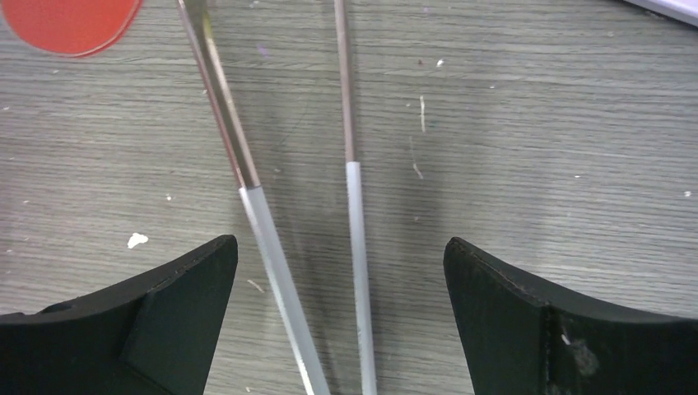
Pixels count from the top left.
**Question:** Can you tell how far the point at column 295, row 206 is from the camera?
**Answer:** about 17 cm

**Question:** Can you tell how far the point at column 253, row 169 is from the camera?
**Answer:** about 17 cm

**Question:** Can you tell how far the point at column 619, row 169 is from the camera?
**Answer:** about 16 cm

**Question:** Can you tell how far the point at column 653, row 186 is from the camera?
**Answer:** about 16 cm

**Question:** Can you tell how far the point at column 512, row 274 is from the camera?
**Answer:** about 10 cm

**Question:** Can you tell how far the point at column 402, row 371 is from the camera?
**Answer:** about 17 cm

